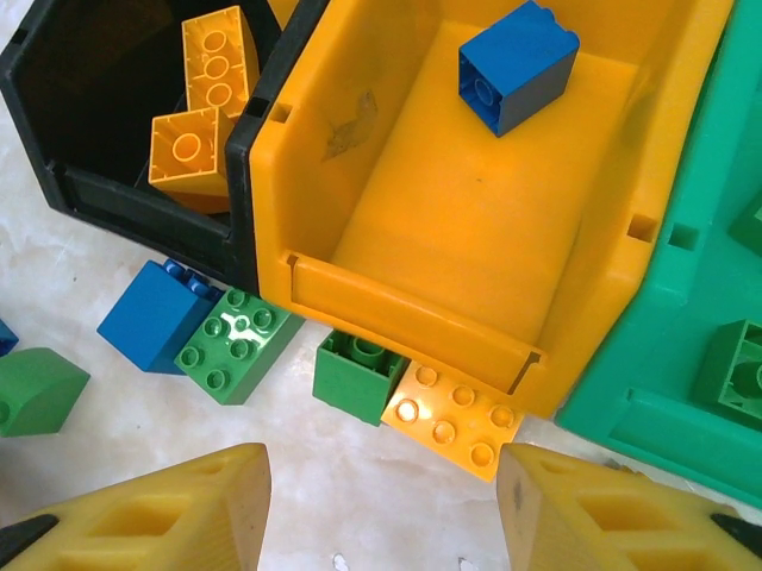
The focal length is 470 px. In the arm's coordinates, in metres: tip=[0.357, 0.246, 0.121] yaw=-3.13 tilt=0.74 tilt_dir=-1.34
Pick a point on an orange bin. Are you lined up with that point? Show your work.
Orange bin: at (469, 250)
Where the gripper would land, going straight down: (427, 443)
Gap right in the image ≈ 0.020 m
Gap up in the image ≈ 0.081 m
Image right, in the arm's axes = (cos(yaw), sin(yaw)) = (cos(-3.13), sin(-3.13)) = (-1.000, -0.012)
Image up, in the arm's axes = (-sin(yaw), cos(yaw)) = (0.012, -1.000)
Move = gap right × image right + gap up × image up = 0.020 × (-1.000, -0.012) + 0.081 × (0.012, -1.000) = (-0.019, -0.081) m
New position = tip + move = (0.357, 0.246) + (-0.019, -0.081) = (0.338, 0.165) m
Length of the move = √((-0.019)² + (-0.081)²) = 0.083 m
Lined up (within 0.02 m)? 0.083 ≥ 0.02, so no
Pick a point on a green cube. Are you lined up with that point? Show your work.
Green cube: at (358, 374)
Where the gripper would land, going straight down: (427, 443)
Gap right in the image ≈ -0.025 m
Gap up in the image ≈ 0.025 m
Image right, in the arm's axes = (cos(yaw), sin(yaw)) = (cos(-3.13), sin(-3.13)) = (-1.000, -0.012)
Image up, in the arm's axes = (-sin(yaw), cos(yaw)) = (0.012, -1.000)
Move = gap right × image right + gap up × image up = -0.025 × (-1.000, -0.012) + 0.025 × (0.012, -1.000) = (0.025, -0.025) m
New position = tip + move = (0.357, 0.246) + (0.025, -0.025) = (0.382, 0.221) m
Length of the move = √(0.025² + (-0.025)²) = 0.035 m
Lined up (within 0.02 m)? 0.035 ≥ 0.02, so no
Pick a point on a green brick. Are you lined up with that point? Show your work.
Green brick: at (233, 347)
Where the gripper would land, going straight down: (427, 443)
Gap right in the image ≈ -0.081 m
Gap up in the image ≈ 0.038 m
Image right, in the arm's axes = (cos(yaw), sin(yaw)) = (cos(-3.13), sin(-3.13)) = (-1.000, -0.012)
Image up, in the arm's axes = (-sin(yaw), cos(yaw)) = (0.012, -1.000)
Move = gap right × image right + gap up × image up = -0.081 × (-1.000, -0.012) + 0.038 × (0.012, -1.000) = (0.081, -0.037) m
New position = tip + move = (0.357, 0.246) + (0.081, -0.037) = (0.438, 0.209) m
Length of the move = √(0.081² + (-0.037)²) = 0.089 m
Lined up (within 0.02 m)? 0.089 ≥ 0.02, so no
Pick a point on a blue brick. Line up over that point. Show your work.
Blue brick: at (514, 68)
Where the gripper would land, going straight down: (427, 443)
Gap right in the image ≈ 0.042 m
Gap up in the image ≈ 0.148 m
Image right, in the arm's axes = (cos(yaw), sin(yaw)) = (cos(-3.13), sin(-3.13)) = (-1.000, -0.012)
Image up, in the arm's axes = (-sin(yaw), cos(yaw)) = (0.012, -1.000)
Move = gap right × image right + gap up × image up = 0.042 × (-1.000, -0.012) + 0.148 × (0.012, -1.000) = (-0.040, -0.149) m
New position = tip + move = (0.357, 0.246) + (-0.040, -0.149) = (0.317, 0.097) m
Length of the move = √((-0.040)² + (-0.149)²) = 0.154 m
Lined up before the move (within 0.02 m)? 0.154 ≥ 0.02, so no
